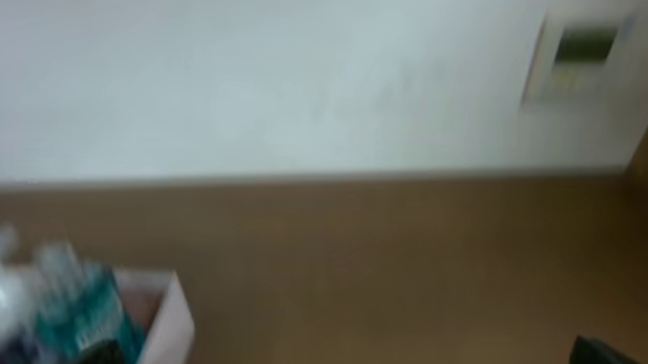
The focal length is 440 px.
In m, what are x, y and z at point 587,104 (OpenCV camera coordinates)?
(0.425, -0.124, 0.695)

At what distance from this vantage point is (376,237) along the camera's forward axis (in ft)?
2.202

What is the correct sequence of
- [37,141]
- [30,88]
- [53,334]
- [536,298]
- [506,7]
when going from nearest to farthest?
[53,334]
[536,298]
[506,7]
[30,88]
[37,141]

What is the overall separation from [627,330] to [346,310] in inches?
13.69

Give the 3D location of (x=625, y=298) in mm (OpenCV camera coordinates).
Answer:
(402, 155, 561)

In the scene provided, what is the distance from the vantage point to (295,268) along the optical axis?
623 mm

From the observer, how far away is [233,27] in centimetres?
62.2

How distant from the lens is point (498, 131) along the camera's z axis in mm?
719

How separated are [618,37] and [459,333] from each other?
491mm

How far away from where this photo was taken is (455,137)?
0.725 metres

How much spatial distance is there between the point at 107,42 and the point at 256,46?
0.208 meters

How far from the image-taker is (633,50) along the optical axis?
64.7cm

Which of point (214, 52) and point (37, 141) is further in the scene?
point (37, 141)

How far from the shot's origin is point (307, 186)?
2.551ft

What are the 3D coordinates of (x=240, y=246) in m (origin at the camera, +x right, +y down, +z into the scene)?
(-0.125, 0.098, 0.660)

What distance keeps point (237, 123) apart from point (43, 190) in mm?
372

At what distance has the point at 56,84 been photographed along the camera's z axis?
2.186ft

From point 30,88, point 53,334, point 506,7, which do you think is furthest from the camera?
point 30,88

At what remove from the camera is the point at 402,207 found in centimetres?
73.1

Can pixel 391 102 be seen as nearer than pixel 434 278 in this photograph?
No

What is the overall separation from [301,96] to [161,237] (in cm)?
30.5

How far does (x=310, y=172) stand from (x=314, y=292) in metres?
0.242
